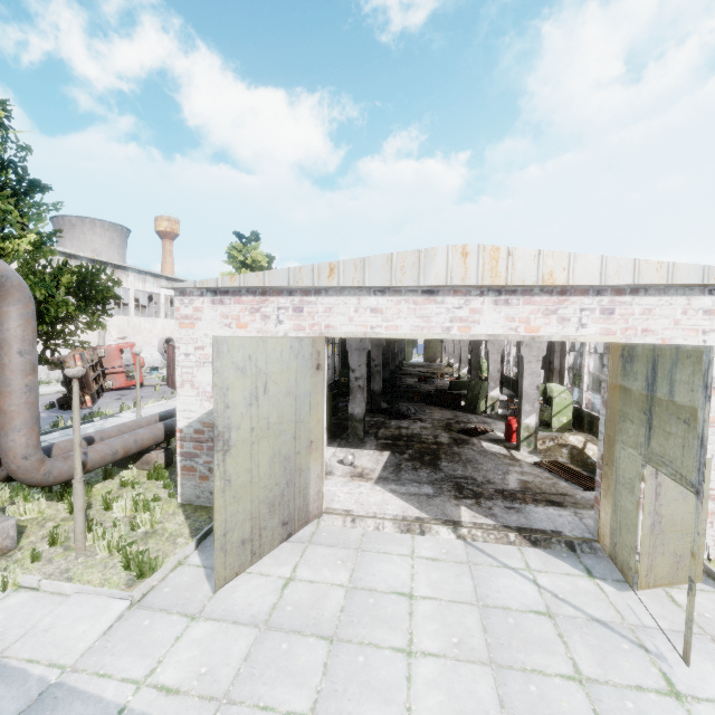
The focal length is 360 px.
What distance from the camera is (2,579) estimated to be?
541 cm

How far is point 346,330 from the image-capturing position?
751 centimetres

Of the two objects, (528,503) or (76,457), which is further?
(528,503)

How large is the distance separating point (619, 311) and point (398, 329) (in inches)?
161

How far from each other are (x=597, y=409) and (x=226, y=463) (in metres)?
22.0

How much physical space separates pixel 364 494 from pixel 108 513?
18.8 feet

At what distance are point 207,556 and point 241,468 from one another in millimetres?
2110

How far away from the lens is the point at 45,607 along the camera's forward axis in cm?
518

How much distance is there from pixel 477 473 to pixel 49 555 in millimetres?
9801

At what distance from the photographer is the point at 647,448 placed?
17.4ft

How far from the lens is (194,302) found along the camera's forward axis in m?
8.06

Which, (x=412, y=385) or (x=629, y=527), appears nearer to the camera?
(x=629, y=527)

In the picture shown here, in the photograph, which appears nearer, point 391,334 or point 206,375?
point 391,334

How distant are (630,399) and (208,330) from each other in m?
8.23

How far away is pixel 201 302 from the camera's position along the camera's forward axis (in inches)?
316

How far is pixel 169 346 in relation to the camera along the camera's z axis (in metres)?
25.7

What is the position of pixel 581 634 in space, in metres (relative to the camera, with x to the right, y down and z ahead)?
(3.06, 3.78, 4.88)

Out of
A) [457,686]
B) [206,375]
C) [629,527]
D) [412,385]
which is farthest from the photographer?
[412,385]

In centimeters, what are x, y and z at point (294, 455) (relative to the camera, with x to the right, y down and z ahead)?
(-121, 187, 685)

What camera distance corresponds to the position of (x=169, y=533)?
7141mm

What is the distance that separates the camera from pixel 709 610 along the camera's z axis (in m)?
5.35

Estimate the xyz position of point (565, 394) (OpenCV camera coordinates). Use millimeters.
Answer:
(8674, 1558, 14883)

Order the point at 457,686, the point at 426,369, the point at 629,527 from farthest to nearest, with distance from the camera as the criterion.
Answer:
the point at 426,369, the point at 629,527, the point at 457,686
